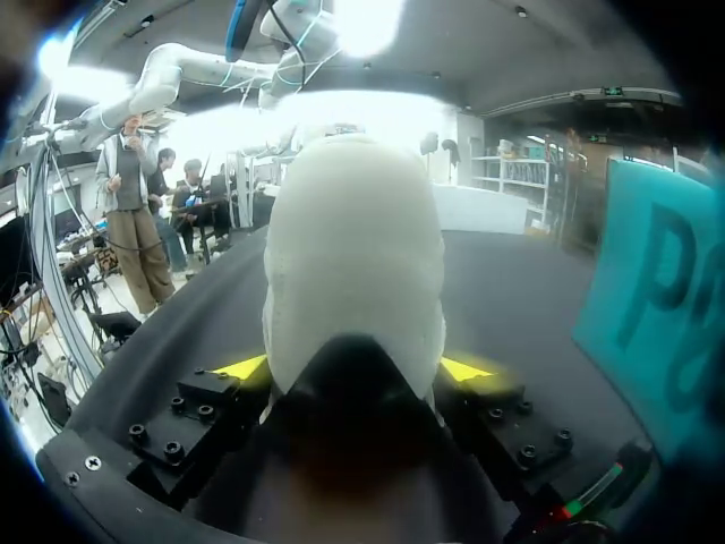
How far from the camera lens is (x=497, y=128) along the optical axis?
3803mm

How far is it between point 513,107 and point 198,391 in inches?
209.25

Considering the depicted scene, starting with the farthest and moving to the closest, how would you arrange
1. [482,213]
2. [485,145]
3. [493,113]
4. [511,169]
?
1. [485,145]
2. [493,113]
3. [511,169]
4. [482,213]

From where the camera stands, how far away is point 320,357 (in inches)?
2.75

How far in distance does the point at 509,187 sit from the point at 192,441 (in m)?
4.540

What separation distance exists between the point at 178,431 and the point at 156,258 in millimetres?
2021

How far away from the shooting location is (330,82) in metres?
3.420

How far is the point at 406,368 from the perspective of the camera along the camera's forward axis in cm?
7.6

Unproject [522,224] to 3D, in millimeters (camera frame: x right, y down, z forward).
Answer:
(444, -132, 507)

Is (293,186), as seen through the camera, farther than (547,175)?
No

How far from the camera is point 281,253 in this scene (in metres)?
0.072

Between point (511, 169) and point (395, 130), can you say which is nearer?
point (511, 169)

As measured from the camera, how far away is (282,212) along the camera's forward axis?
0.071 meters

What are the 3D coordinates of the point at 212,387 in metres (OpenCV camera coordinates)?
(-0.047, 0.037, 0.063)

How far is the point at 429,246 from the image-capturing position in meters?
0.075

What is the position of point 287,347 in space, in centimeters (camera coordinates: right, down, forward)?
(-2.2, 2.4, 7.3)

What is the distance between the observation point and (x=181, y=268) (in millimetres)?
2194

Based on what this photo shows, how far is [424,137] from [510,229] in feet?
14.991

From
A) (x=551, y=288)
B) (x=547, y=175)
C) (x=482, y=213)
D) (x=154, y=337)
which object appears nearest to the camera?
(x=154, y=337)

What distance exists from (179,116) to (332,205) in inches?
196.74

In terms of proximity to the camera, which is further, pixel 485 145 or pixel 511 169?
pixel 485 145

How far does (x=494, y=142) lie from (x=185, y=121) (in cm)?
624.4

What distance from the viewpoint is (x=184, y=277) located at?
2.064m
